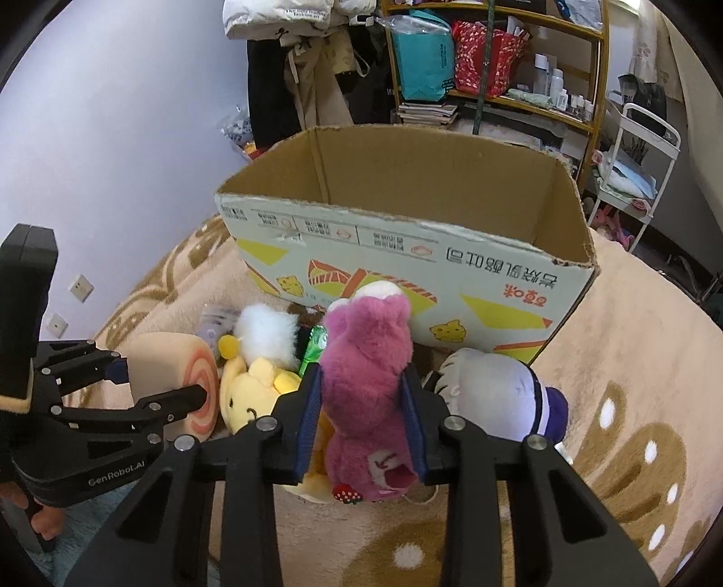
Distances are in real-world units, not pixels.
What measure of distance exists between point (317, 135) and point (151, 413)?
28.1cm

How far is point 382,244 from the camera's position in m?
0.141

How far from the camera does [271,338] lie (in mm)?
183

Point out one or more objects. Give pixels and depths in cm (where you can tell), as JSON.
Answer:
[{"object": "open cardboard box", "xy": [407, 253], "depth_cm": 13.9}, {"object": "magenta bear plush", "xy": [366, 379], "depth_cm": 10.6}, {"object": "white cart", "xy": [642, 158]}, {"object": "white-and-purple plush", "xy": [502, 398], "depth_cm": 12.1}, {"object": "lilac wall", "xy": [113, 136]}]

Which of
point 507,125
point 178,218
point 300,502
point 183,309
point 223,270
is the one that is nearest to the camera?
point 300,502

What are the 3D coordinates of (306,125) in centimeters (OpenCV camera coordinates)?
(-20.3, -65.6, 88.7)

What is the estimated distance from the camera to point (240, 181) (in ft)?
0.640

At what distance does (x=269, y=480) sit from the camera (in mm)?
59

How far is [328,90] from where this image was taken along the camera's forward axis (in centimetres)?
77.3

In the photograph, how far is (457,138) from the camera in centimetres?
20.0

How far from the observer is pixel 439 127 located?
0.787 meters

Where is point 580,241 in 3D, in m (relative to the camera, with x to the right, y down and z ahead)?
(0.121, -0.032, 0.115)

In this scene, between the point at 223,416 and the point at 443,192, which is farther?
the point at 443,192

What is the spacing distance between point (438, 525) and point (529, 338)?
13.7cm

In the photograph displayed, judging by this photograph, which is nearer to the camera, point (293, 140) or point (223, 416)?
point (223, 416)

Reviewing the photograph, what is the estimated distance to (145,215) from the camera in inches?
32.53

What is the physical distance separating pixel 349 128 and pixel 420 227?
0.179 m

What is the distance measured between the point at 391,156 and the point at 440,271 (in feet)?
0.529
